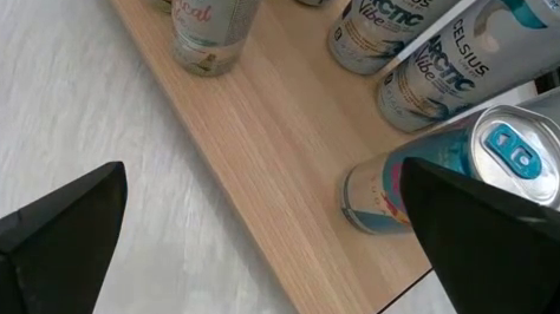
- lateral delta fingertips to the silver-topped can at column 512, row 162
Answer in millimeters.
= right 113
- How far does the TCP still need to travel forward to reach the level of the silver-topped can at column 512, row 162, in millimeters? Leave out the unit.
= 51
